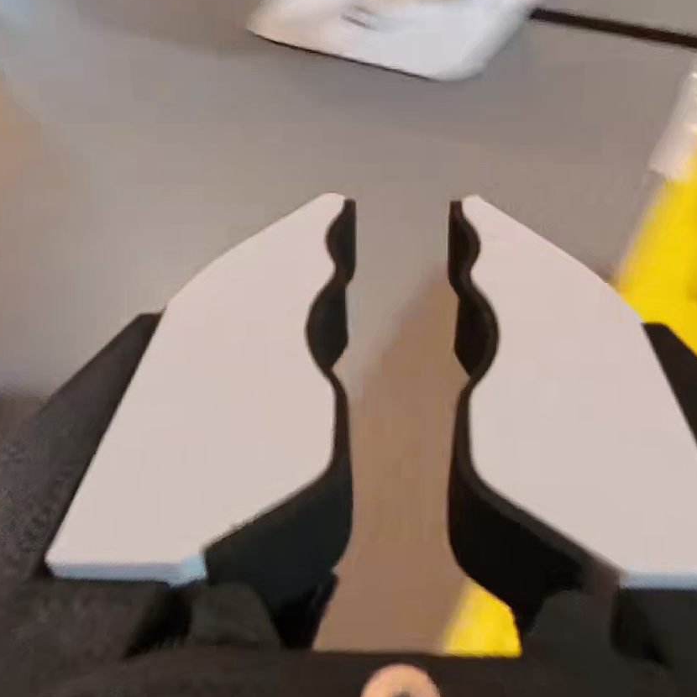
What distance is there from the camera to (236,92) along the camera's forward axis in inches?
21.73

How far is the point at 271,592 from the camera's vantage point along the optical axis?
7.7 centimetres

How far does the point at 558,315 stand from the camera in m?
0.10

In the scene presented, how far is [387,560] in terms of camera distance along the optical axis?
0.32 meters

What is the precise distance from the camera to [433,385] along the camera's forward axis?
361 millimetres

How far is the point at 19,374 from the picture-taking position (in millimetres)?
438

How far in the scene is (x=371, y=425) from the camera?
1.175 feet

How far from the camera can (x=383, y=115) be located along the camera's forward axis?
0.49 m

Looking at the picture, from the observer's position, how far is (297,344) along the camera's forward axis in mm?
92
